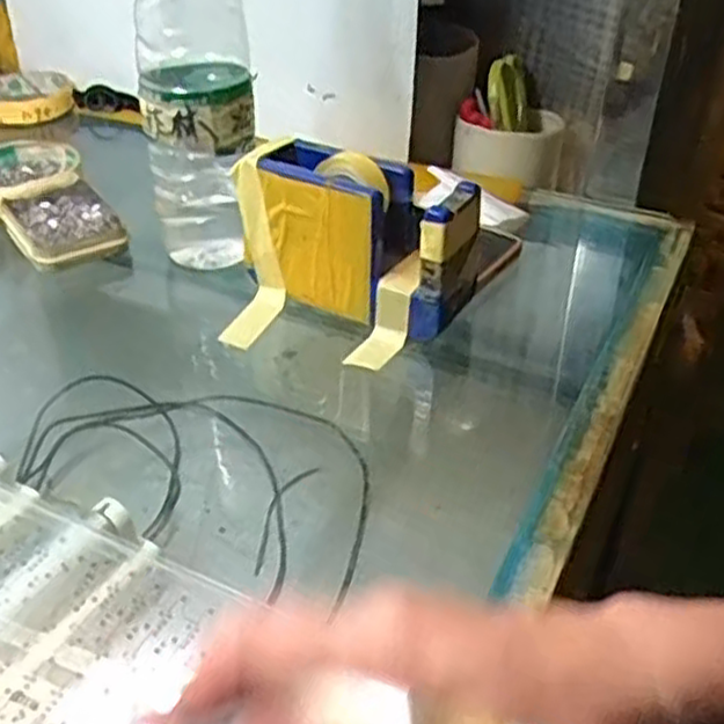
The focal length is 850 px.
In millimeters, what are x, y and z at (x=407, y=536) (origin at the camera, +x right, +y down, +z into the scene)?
(31, 119, 581)

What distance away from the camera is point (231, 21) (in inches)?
19.43

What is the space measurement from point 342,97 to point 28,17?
1.133 ft

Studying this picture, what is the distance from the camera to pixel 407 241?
1.533 ft

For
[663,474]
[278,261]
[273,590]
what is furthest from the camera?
[663,474]

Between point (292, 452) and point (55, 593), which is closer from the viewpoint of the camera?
point (55, 593)

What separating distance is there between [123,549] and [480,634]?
171 mm

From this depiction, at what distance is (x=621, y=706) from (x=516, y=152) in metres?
0.49

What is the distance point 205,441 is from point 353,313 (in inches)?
9.11

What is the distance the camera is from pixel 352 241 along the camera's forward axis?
17.98 inches

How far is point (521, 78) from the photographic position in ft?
2.25

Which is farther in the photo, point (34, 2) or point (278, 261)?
point (34, 2)

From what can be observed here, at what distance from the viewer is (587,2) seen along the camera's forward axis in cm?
64.2

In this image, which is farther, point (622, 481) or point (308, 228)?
point (622, 481)

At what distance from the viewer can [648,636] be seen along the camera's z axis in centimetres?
25.5

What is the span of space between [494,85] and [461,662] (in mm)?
514

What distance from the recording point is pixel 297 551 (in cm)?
58.3

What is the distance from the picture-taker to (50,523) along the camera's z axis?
0.36 metres

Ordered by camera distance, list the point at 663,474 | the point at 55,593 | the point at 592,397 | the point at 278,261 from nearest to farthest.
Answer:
the point at 55,593 < the point at 592,397 < the point at 278,261 < the point at 663,474

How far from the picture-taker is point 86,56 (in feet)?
2.56

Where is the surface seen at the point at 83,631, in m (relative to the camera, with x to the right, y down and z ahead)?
(-0.103, 0.100, 0.315)

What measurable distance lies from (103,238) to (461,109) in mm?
315

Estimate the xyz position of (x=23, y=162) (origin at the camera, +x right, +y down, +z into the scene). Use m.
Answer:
(-0.263, -0.155, 0.650)
